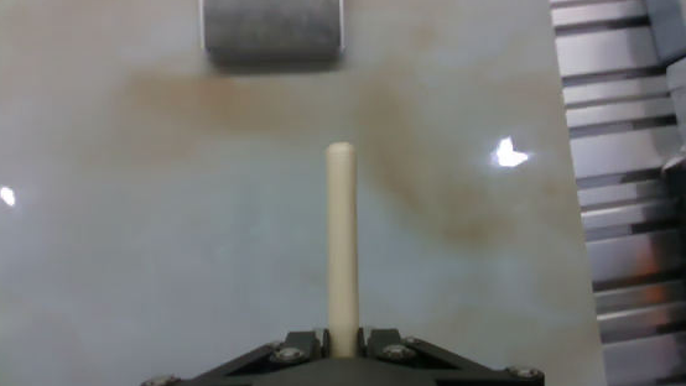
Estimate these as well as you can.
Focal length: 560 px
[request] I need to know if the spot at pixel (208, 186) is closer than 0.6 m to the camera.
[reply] Yes
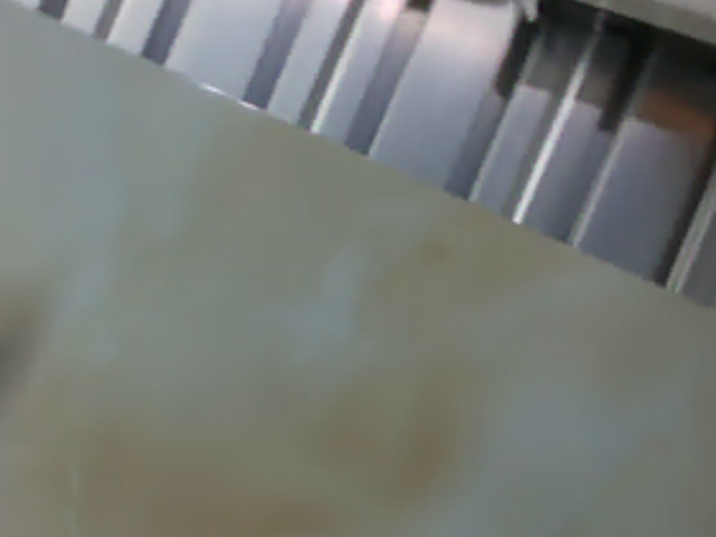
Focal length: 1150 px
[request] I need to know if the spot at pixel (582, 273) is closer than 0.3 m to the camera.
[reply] No
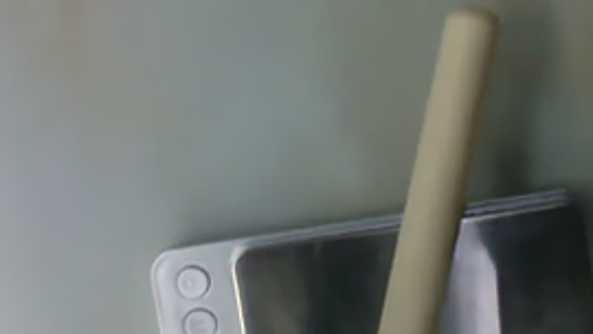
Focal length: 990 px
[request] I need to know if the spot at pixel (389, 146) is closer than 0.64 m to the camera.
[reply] Yes
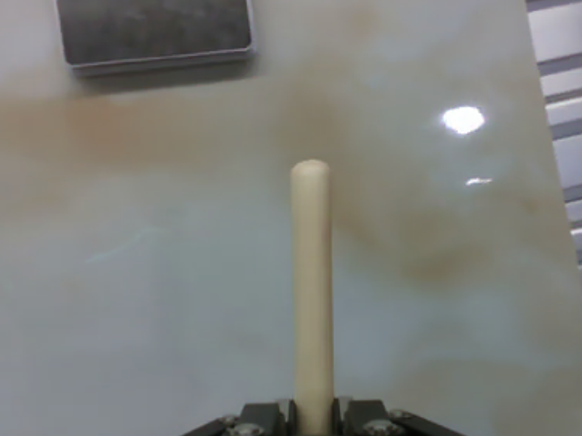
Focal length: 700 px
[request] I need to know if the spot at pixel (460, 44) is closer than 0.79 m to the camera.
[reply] Yes
